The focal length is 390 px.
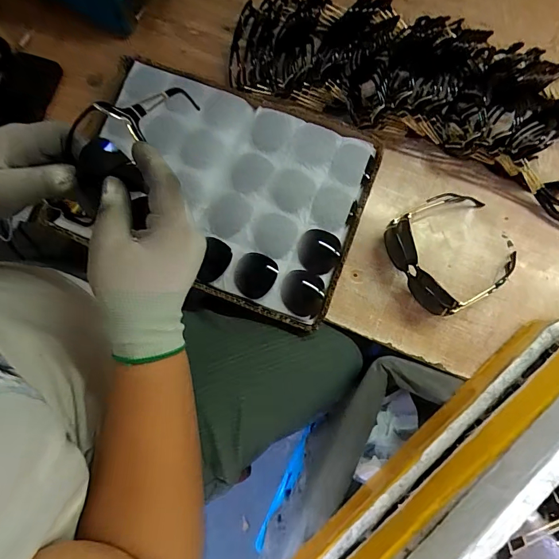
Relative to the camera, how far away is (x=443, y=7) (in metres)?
0.648

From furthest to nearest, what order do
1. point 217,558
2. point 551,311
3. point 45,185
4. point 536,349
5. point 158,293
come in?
point 217,558 > point 551,311 > point 536,349 > point 45,185 > point 158,293

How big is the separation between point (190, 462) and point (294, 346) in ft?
0.761

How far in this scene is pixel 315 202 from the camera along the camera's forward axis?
0.535 metres

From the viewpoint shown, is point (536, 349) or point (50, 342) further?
point (536, 349)

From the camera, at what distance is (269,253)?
0.522m

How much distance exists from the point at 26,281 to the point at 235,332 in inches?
9.50

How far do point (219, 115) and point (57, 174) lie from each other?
294mm

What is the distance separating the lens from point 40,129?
31.1cm

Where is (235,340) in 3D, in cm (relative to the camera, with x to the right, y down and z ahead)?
(-5.7, 7.9, 51.1)

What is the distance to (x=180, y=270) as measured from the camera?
297 millimetres

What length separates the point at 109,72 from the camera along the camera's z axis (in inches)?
23.42

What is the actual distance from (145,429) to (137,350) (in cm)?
6.0

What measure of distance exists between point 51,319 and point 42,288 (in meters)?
0.050

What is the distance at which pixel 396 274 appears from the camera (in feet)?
1.811

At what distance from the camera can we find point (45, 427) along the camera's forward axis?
26.8 cm

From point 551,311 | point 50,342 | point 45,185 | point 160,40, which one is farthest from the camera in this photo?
point 160,40

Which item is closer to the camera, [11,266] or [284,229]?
[11,266]

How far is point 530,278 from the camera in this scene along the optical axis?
557 mm

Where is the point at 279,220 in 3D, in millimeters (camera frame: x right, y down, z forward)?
(0, -79, 528)

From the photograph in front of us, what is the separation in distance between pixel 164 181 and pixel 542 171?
55.8 cm

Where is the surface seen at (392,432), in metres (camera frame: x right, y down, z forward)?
(0.161, 0.219, 0.563)

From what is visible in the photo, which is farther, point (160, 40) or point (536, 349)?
point (160, 40)
